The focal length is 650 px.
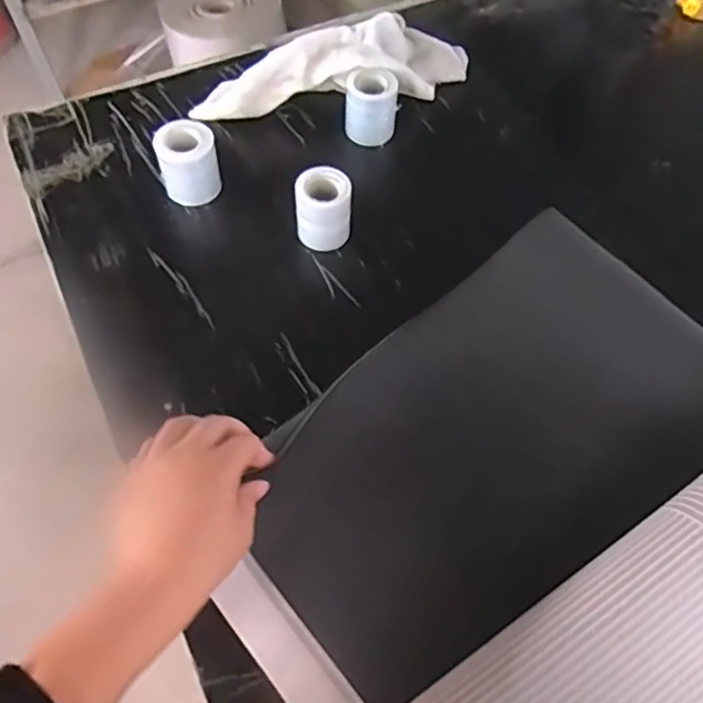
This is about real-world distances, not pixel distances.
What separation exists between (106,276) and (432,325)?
0.324 meters

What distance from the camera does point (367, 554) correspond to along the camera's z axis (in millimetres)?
515

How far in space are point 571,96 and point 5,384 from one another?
4.439 ft

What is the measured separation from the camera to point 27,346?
1.564 m

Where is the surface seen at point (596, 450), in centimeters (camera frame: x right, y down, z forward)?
(20.3, 8.2, 53.7)

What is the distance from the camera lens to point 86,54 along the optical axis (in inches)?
80.81

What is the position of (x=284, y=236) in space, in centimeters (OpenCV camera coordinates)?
(-7.1, -12.2, 69.1)

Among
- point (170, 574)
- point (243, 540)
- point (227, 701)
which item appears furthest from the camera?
point (227, 701)

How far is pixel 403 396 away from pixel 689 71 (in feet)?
1.987

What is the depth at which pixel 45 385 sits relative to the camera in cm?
149.9

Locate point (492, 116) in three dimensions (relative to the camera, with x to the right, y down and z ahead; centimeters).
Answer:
(16.9, -28.2, 78.0)

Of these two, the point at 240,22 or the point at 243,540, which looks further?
the point at 240,22

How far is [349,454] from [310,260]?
0.743 feet

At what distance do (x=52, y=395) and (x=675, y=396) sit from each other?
133.9 cm

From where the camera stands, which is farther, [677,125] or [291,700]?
[677,125]

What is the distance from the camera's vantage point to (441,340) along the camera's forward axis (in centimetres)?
56.6

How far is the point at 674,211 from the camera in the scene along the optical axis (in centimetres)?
71.9

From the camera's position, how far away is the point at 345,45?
2.357 ft

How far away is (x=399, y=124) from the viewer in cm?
78.2

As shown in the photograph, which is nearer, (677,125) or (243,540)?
(243,540)

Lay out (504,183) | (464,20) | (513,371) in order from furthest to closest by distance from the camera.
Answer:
(464,20)
(504,183)
(513,371)

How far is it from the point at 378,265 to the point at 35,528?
44.22 inches

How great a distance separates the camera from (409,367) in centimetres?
55.9
